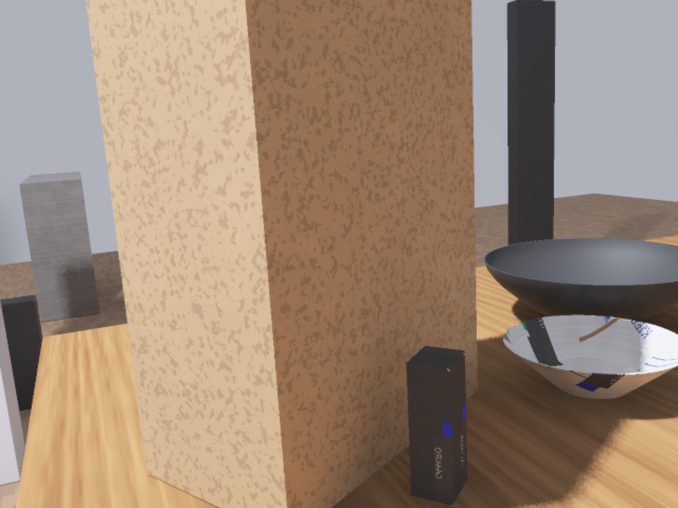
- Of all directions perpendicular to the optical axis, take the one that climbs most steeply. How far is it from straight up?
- 12 degrees
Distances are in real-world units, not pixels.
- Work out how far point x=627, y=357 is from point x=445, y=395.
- 0.193 meters
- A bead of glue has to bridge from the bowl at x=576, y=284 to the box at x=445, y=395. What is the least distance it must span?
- 0.189 meters
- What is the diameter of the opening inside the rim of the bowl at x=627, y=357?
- 0.102 meters
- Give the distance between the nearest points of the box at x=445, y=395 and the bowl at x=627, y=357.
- 0.085 meters
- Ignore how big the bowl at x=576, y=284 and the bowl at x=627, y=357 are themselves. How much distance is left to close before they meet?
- 0.013 meters
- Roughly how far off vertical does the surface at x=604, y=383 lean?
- 48 degrees
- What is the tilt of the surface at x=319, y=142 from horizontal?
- 90 degrees
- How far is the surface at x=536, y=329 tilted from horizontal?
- 43 degrees
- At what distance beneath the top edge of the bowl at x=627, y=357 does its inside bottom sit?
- 0.021 meters
